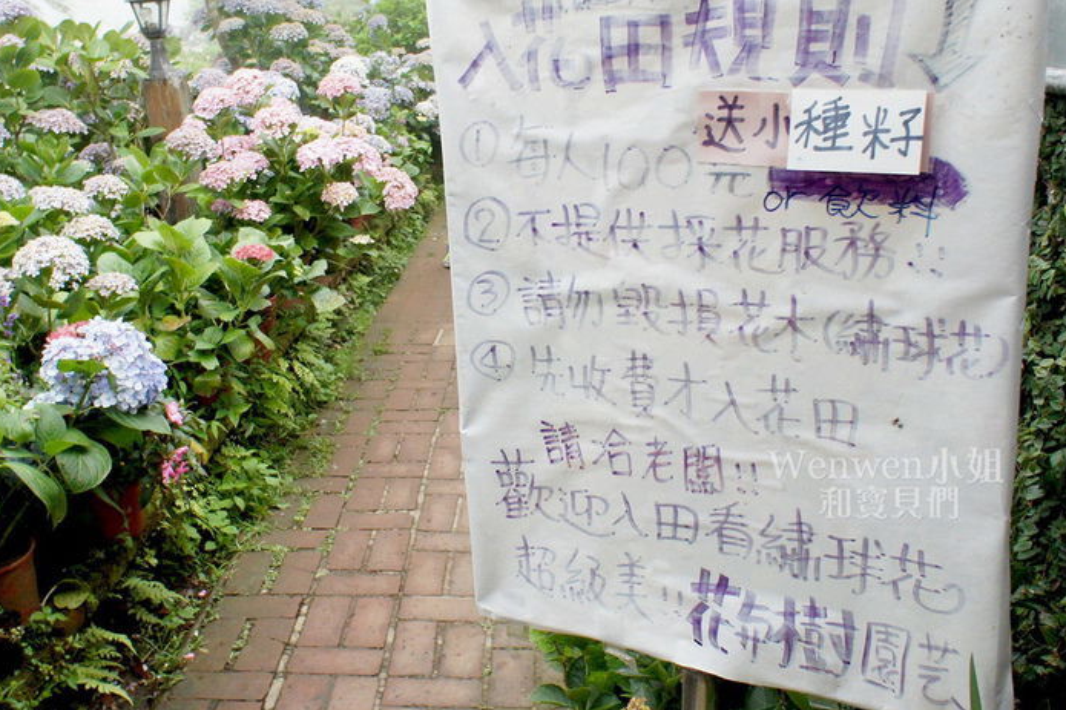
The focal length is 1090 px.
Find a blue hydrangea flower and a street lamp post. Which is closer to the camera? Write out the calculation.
Blue hydrangea flower: pixel (117, 373), depth: about 200.5 cm
Street lamp post: pixel (158, 71), depth: about 419.1 cm
Depths: 200.5 < 419.1
Answer: blue hydrangea flower
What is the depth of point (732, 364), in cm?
140.3
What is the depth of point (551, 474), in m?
1.534
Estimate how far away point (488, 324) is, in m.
1.509
